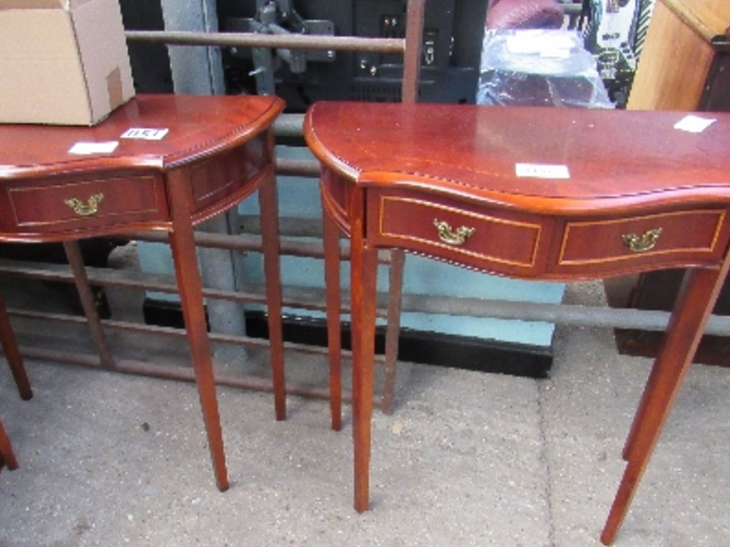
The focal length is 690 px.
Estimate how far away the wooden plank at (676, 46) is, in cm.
189.8
